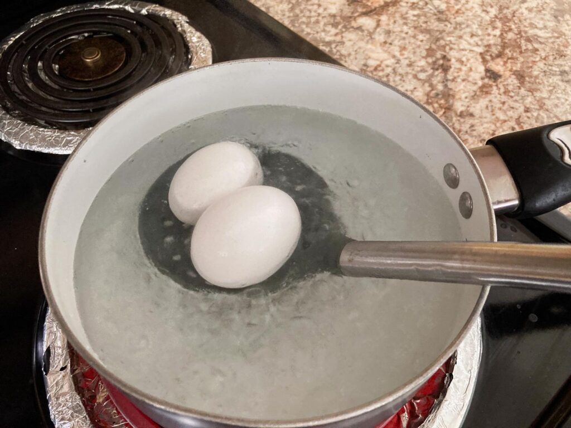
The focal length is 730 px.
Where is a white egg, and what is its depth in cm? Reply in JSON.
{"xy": [245, 236], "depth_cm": 32.2}
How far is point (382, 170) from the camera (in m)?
0.363
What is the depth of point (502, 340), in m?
0.358
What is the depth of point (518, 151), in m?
0.332
